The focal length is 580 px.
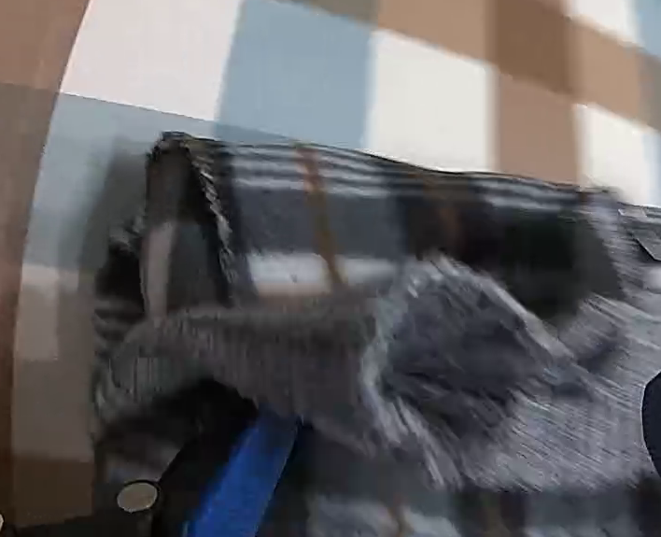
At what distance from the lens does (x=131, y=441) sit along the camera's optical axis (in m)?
0.139

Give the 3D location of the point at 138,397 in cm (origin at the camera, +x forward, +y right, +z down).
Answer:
(13.5, -4.8, 3.1)

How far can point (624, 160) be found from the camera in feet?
0.887

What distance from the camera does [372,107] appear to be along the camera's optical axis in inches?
8.42

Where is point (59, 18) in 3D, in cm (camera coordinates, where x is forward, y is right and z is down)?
(16.3, -9.5, -7.8)

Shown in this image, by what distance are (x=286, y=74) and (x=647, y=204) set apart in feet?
0.663

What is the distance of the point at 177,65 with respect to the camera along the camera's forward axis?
18.4cm

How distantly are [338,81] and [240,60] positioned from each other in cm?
3.9

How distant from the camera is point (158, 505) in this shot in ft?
0.258

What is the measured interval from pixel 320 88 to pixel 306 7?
1.38 inches

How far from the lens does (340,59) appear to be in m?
0.211

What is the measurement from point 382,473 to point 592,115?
0.686 feet

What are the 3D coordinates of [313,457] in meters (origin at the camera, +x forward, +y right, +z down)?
(0.161, -0.007, 0.054)

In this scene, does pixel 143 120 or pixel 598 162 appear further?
pixel 598 162

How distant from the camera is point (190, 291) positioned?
147 millimetres

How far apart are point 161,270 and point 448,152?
0.130 meters

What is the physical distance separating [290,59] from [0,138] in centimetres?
10.8

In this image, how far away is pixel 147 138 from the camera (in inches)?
6.93

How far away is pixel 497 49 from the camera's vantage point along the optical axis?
0.807 feet

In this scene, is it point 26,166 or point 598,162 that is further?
point 598,162
